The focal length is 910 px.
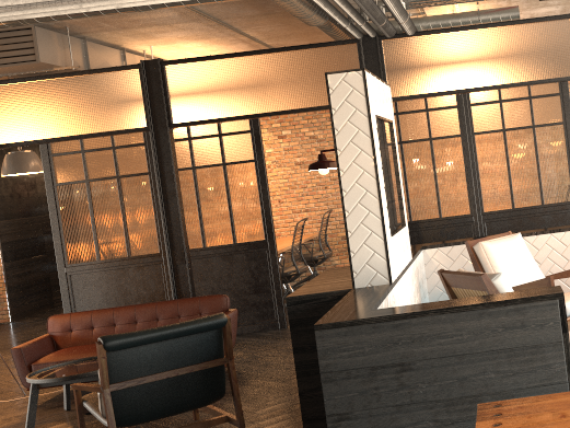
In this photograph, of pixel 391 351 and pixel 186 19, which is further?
pixel 186 19

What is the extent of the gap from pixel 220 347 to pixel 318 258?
6.80 metres

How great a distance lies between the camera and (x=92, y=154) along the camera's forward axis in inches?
401

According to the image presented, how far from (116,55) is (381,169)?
507cm

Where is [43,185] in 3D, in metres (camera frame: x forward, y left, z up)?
(15.91, 3.62, 0.46)

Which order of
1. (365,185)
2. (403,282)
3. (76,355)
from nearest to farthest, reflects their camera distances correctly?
(365,185)
(403,282)
(76,355)

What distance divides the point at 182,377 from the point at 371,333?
1.65 metres

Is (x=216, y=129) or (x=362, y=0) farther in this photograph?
(x=216, y=129)

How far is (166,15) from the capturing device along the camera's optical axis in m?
8.66

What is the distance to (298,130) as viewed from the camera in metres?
13.5

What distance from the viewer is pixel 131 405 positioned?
555cm

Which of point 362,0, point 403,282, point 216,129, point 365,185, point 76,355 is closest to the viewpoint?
point 365,185

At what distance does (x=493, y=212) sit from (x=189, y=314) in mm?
3188

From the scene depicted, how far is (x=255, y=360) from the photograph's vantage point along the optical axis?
27.2 ft

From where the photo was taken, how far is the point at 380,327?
4.32 meters

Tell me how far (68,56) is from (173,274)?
215 centimetres

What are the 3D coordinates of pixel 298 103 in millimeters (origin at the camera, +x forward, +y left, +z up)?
(8612, -135, 1013)

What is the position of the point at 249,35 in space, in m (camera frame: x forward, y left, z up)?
(10.12, 0.34, 1.90)

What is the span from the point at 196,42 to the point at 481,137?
10.6ft

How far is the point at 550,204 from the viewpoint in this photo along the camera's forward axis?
9146 mm

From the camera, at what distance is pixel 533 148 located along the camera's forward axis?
30.1 ft

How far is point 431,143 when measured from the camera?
9.39 m

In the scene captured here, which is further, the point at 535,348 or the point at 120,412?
the point at 120,412
